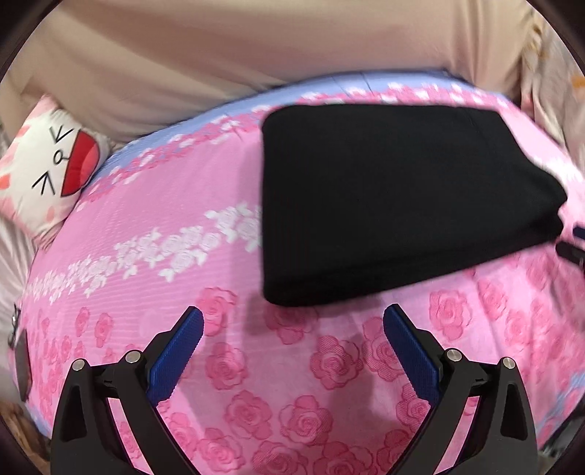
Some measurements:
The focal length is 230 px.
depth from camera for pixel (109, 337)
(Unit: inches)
6.0 inches

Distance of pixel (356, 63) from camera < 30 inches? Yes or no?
yes

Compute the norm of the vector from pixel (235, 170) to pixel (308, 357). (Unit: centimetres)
22.4 centimetres

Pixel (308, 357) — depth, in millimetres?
124 millimetres

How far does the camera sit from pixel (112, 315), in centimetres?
16.6 centimetres

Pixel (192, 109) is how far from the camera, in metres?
0.439 metres

